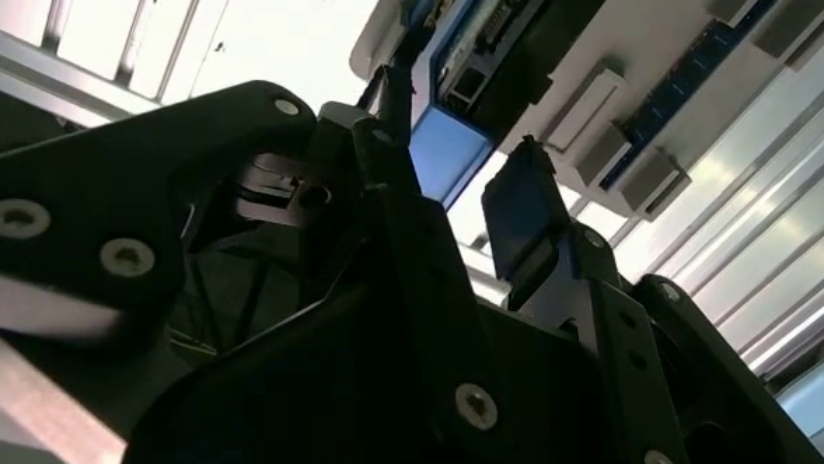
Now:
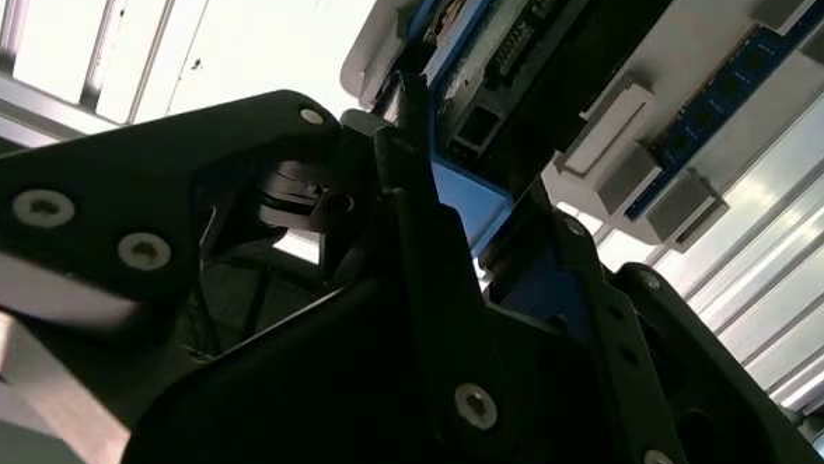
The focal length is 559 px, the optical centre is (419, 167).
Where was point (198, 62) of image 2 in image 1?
[221, 45]
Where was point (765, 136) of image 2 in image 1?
[724, 118]
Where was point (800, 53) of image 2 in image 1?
[751, 44]
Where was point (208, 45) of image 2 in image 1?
[231, 29]
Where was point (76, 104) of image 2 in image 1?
[112, 80]
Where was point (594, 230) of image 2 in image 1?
[573, 203]
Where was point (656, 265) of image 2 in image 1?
[629, 236]
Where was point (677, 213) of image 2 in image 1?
[646, 186]
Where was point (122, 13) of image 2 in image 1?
[155, 1]
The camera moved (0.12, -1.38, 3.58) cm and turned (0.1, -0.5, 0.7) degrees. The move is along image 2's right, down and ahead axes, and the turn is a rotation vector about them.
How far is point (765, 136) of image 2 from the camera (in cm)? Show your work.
Match in image 1: (724, 118)
Lens distortion: small
Corrected for the turn = (724, 118) rotated by (-0.1, 0.5, -0.7) degrees = (730, 115)
Disparity in x = 730 - 765 = -35 px
Pixels from centre = 730 - 419 = 311 px
Depth = (focal length * move right - pixels from centre * move ahead) / disparity = (559 * 0.12 - 311 * 3.58) / (-35) = (67.08 - 1113.38) / (-35) = -1046.3 / (-35) = 29.9 cm
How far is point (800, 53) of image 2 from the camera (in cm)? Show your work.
Match in image 1: (751, 44)
Lens distortion: small
Corrected for the turn = (751, 44) rotated by (-0.1, 0.5, -0.7) degrees = (756, 40)
Disparity in x = 756 - 800 = -44 px
Pixels from centre = 756 - 419 = 337 px
Depth = (focal length * move right - pixels from centre * move ahead) / disparity = (559 * 0.12 - 337 * 3.58) / (-44) = (67.08 - 1206.46) / (-44) = -1139.38 / (-44) = 25.9 cm
